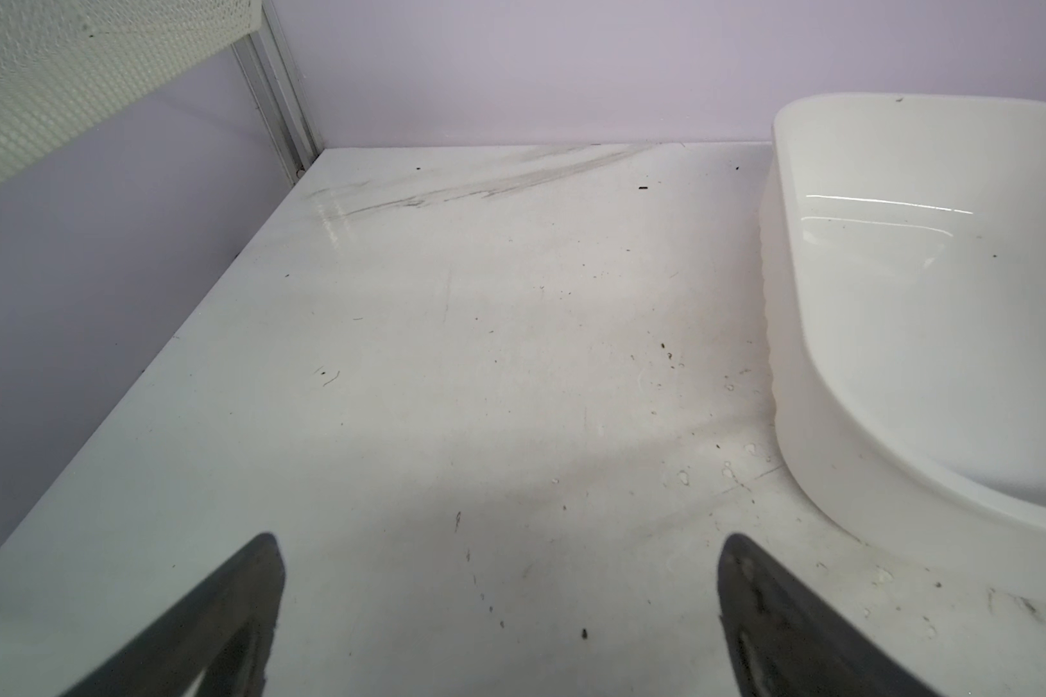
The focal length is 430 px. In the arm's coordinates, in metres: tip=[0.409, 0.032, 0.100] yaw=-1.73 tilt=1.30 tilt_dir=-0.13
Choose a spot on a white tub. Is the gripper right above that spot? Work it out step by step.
White tub: pixel (945, 217)
Where the gripper would land: (525, 660)
Error right in the picture ≈ 0.267 m
Error up in the picture ≈ 0.195 m
Picture right, in the arm's axes = (cos(yaw), sin(yaw)) = (cos(-1.73), sin(-1.73)) = (-0.159, -0.987)
Picture up, in the arm's axes = (-sin(yaw), cos(yaw)) = (0.987, -0.159)
Move = error right × picture right + error up × picture up = 0.267 × (-0.159, -0.987) + 0.195 × (0.987, -0.159) = (0.150, -0.295) m
Goal = tip + move = (0.409, 0.032) + (0.150, -0.295) = (0.559, -0.263) m
Length of the move = √(0.150² + (-0.295)²) = 0.331 m
Lined up (within 0.02 m)? 0.331 ≥ 0.02, so no
